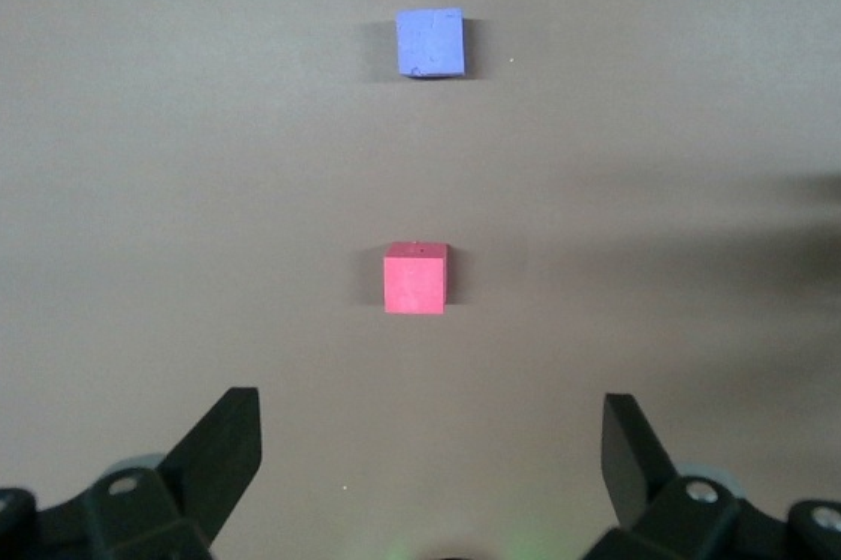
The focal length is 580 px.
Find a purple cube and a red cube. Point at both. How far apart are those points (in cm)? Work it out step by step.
Purple cube: at (431, 41), depth: about 54.4 cm
Red cube: at (416, 276), depth: about 58.5 cm
Offset across the image: about 22.6 cm
Depth offset = 58.5 - 54.4 = 4.1 cm
Distance = sqrt(offset across the image^2 + depth offset^2) = sqrt(22.6^2 + 4.1^2) = 23.0 cm
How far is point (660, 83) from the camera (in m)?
0.60
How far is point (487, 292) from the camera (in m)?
0.65
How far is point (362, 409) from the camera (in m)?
0.68
